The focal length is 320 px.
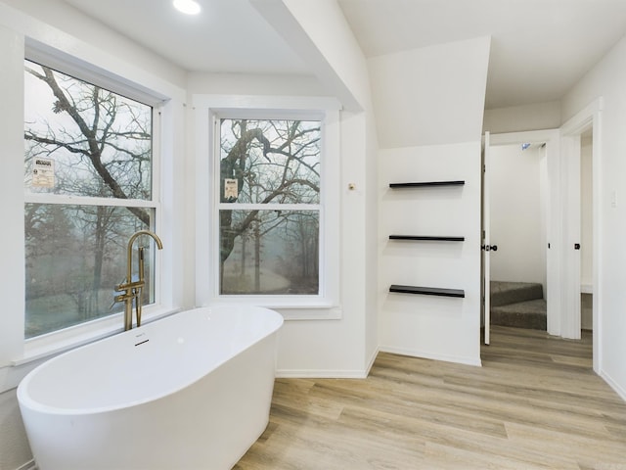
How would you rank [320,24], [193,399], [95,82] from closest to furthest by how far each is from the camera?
[193,399] → [320,24] → [95,82]

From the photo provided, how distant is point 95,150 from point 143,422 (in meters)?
1.62

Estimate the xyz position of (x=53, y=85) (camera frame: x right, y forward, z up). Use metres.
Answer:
(-1.39, 1.74, 0.80)

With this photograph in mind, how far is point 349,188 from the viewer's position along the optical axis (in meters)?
2.46

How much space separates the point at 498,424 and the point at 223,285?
6.72 feet

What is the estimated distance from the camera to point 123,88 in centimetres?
208

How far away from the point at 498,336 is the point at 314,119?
9.50 feet

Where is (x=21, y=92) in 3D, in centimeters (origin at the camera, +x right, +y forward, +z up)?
(-133, 148, 65)

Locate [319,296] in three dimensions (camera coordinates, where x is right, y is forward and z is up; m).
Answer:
(0.05, 2.58, -0.49)

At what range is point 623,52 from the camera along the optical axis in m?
2.16

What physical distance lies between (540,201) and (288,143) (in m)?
3.73

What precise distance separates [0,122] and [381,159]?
2.52 meters

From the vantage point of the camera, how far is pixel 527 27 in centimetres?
206

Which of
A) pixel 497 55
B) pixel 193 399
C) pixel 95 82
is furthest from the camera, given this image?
pixel 497 55

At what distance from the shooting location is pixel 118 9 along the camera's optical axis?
67.9 inches

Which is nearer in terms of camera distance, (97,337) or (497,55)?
(97,337)

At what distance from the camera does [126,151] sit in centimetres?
217

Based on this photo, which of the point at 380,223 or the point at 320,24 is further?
the point at 380,223

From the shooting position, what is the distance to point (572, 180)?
3154 millimetres

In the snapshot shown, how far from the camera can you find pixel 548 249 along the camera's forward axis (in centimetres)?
334

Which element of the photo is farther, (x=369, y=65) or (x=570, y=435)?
(x=369, y=65)

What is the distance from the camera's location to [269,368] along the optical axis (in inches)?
69.4

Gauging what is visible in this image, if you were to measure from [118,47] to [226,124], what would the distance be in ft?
2.69
